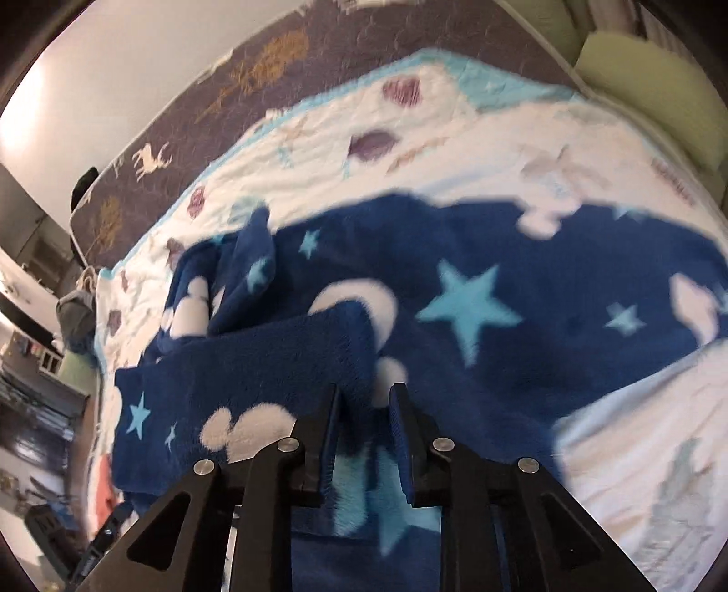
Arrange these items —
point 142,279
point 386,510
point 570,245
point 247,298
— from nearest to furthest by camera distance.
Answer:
point 386,510
point 570,245
point 247,298
point 142,279

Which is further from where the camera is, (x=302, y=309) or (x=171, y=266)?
(x=171, y=266)

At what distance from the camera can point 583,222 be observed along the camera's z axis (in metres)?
0.144

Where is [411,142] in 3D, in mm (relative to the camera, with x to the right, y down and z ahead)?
(77, -298, 404)

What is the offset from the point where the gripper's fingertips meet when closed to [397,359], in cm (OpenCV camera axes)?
(1.4, -1.6, 0.6)

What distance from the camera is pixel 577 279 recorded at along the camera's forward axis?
12.3 centimetres

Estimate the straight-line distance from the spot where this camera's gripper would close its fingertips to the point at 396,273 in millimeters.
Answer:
74

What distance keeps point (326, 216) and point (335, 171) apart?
29.5cm

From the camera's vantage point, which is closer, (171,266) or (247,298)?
(247,298)

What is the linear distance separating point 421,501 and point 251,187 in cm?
60.3

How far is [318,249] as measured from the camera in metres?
0.200

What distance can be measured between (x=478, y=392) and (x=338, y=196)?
37.7 cm

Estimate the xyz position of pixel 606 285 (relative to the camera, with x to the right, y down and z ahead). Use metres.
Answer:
(0.133, -0.018, 0.112)

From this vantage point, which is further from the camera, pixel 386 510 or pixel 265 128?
pixel 265 128

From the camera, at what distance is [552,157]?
0.203 metres

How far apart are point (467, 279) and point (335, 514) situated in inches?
5.30

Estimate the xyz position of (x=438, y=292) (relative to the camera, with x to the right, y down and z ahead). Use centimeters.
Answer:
(3.9, -1.4, 14.9)

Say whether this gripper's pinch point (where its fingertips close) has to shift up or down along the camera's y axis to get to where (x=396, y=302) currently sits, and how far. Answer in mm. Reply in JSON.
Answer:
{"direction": "up", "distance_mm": 45}

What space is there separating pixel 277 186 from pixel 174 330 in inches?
14.60

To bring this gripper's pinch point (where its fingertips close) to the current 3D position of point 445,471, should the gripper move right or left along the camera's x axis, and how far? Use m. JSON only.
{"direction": "right", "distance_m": 0.021}

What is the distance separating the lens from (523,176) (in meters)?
0.195

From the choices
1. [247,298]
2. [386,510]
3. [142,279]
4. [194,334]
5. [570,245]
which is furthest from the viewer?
[142,279]

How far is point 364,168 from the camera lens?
0.419 m

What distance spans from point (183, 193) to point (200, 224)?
21.1 cm

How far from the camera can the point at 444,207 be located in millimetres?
183

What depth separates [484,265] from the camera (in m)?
0.149

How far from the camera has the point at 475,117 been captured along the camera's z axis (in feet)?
1.288
